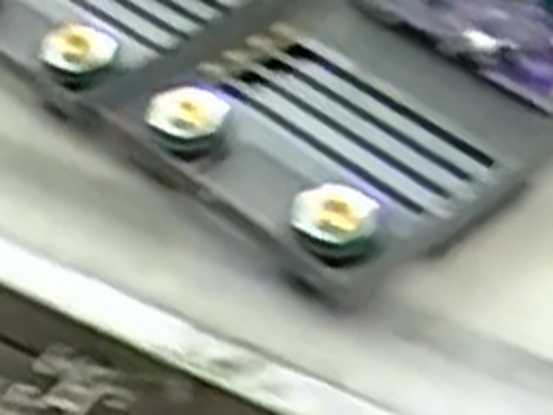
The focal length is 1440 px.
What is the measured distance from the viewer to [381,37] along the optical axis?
2.122ft

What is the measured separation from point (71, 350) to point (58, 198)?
0.08 m

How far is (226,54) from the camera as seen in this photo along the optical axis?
659 millimetres

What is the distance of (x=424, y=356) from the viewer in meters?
0.53

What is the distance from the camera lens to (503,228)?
0.58 meters

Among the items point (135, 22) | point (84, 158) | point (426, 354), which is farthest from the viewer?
point (135, 22)

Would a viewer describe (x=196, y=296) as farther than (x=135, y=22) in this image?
No

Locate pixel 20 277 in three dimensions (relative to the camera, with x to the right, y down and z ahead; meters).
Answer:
(-0.102, 0.028, 0.568)

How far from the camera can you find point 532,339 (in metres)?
0.54

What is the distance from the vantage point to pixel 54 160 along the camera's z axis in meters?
0.62

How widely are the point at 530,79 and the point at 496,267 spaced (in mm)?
94

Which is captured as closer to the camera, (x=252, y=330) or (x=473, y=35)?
(x=252, y=330)

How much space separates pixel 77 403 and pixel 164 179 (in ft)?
0.33

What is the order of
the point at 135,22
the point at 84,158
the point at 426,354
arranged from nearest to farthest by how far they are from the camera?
the point at 426,354, the point at 84,158, the point at 135,22

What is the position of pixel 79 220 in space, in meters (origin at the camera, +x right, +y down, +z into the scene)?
(-0.083, 0.005, 0.602)

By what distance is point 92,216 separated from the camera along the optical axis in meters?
0.60

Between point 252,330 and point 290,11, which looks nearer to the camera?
point 252,330

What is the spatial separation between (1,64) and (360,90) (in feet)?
0.54

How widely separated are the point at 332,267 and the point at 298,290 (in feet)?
0.05

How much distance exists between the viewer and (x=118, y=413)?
551 mm

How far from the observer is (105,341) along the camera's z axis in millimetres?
551

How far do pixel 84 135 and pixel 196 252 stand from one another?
0.09m

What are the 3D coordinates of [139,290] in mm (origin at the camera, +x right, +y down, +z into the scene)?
(-55, 33, 574)
